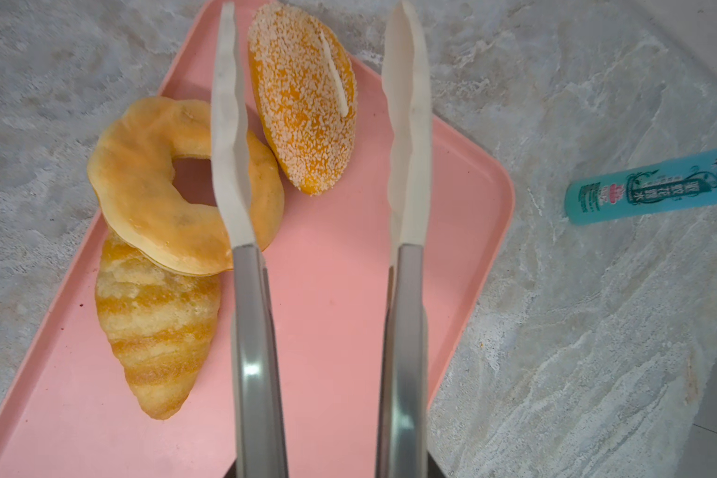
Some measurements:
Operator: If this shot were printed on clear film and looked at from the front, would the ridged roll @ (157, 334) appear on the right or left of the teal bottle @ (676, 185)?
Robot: left
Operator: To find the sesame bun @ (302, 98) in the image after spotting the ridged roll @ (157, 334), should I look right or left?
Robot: right
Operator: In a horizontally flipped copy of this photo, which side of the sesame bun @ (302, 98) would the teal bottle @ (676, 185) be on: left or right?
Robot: left
